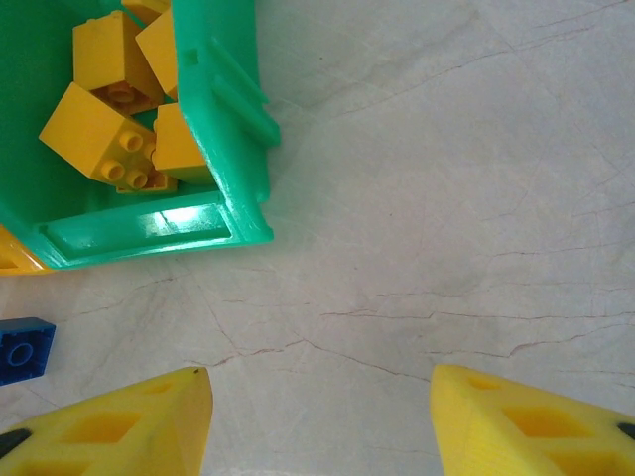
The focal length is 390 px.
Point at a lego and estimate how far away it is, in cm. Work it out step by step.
Location: (25, 337)
Endpoints: (27, 317), (27, 378)
Span in pixels = 378 − 317 = 61 px
Actual span ≈ 3.5 cm
Distance = focal length × actual span / span in pixels = 390 × 3.5 / 61 = 22.4 cm
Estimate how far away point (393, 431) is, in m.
0.17
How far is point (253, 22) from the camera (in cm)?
21.0
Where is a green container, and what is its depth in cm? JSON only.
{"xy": [69, 217], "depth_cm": 17.8}
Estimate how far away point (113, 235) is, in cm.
17.7
